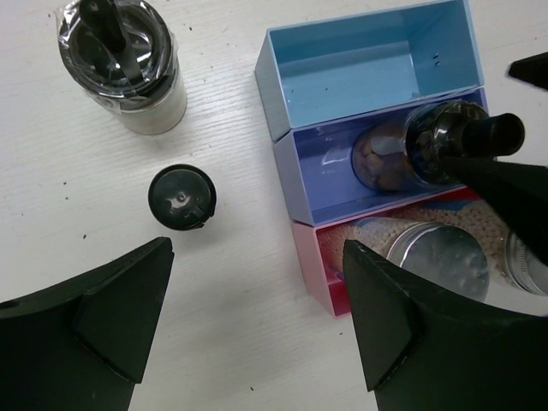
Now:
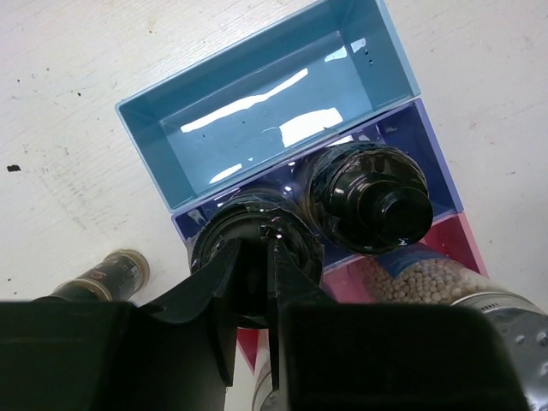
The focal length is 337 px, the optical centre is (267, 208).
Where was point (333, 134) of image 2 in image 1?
[421, 98]
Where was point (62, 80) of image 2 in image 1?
[179, 13]
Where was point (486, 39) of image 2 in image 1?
[500, 77]
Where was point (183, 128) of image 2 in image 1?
hidden
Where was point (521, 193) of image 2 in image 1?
hidden
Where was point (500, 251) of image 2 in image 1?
hidden
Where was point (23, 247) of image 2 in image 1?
[94, 153]
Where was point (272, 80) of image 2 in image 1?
[354, 63]
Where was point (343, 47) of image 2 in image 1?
[409, 54]
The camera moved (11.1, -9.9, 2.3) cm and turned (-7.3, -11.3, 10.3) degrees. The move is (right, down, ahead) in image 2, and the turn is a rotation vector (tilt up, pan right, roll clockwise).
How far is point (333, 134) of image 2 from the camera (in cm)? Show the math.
Match in image 1: (421, 98)
Lens distortion: small
Corrected for the turn = (421, 98) rotated by (7.3, 11.3, -10.3) degrees = (492, -7)
Parallax in x = 492 - 333 = 159 px
Pixels from centre = 492 - 267 = 225 px
Depth = (focal length × move right - pixels from centre × move ahead) / parallax = (337 × 11.1 - 225 × 2.3) / 159 = (3740.7 - 517.5) / 159 = 3223.2 / 159 = 20.3 cm
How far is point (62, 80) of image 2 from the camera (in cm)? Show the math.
Match in image 1: (179, 13)
Lens distortion: small
Corrected for the turn = (179, 13) rotated by (7.3, 11.3, -10.3) degrees = (205, -24)
Parallax in x = 205 - 62 = 143 px
Pixels from centre = 205 - 267 = -62 px
Depth = (focal length × move right - pixels from centre × move ahead) / parallax = (337 × 11.1 - (-62) × 2.3) / 143 = (3740.7 - (-142.6)) / 143 = 3883.3 / 143 = 27.2 cm
